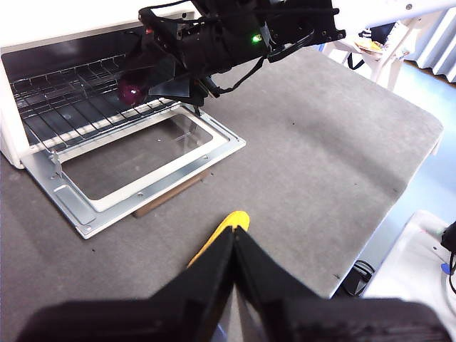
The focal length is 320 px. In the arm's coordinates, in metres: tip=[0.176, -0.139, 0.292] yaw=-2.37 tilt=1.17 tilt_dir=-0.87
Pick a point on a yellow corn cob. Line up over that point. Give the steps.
Yellow corn cob: pixel (239, 218)
Going straight down, the gripper lands: below the image
Gap right in the image ≈ 0.051 m
Gap up in the image ≈ 0.207 m
Image right, in the arm's axes = (cos(yaw), sin(yaw)) = (cos(-2.37), sin(-2.37)) = (-0.717, -0.697)
Image up, in the arm's axes = (-sin(yaw), cos(yaw)) = (0.697, -0.717)
Move = gap right * image right + gap up * image up = 0.051 * (-0.717, -0.697) + 0.207 * (0.697, -0.717) = (0.108, -0.184) m
New position = tip + move = (0.176, -0.139) + (0.108, -0.184) = (0.284, -0.323) m
Length of the move = sqrt(0.108^2 + (-0.184)^2) = 0.213 m
Lined up already (within 0.02 m)? 0.213 >= 0.02, so no
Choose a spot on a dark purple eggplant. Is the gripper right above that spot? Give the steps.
Dark purple eggplant: pixel (132, 92)
Going straight down, the gripper lands: below the image
Gap right in the image ≈ -0.125 m
Gap up in the image ≈ 0.365 m
Image right, in the arm's axes = (cos(yaw), sin(yaw)) = (cos(-2.37), sin(-2.37)) = (-0.717, -0.697)
Image up, in the arm's axes = (-sin(yaw), cos(yaw)) = (0.697, -0.717)
Move = gap right * image right + gap up * image up = -0.125 * (-0.717, -0.697) + 0.365 * (0.697, -0.717) = (0.344, -0.175) m
New position = tip + move = (0.176, -0.139) + (0.344, -0.175) = (0.520, -0.314) m
Length of the move = sqrt(0.344^2 + (-0.175)^2) = 0.386 m
Lined up (within 0.02 m)? 0.386 >= 0.02, so no
